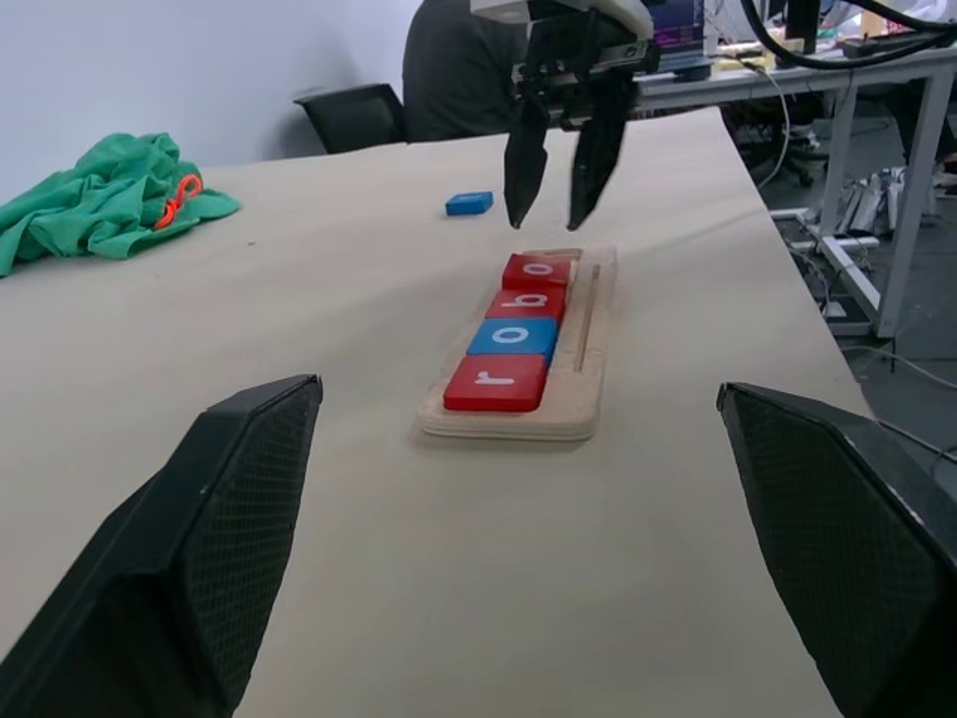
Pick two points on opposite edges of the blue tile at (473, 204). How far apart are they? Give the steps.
Actual size: about 3.4 cm
Edge pixels: (446, 204), (492, 204)
Apparent size = 492 - 446 = 46 px
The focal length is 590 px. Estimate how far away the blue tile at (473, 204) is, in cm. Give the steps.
Depth = focal length * actual size / apparent size = 590 * 3.4 / 46 = 43.6 cm
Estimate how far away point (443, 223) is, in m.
0.42
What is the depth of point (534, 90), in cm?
27.9
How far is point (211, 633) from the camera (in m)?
0.06
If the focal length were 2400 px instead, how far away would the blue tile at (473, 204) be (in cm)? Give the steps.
Depth = focal length * actual size / apparent size = 2400 * 3.4 / 46 = 177.4 cm
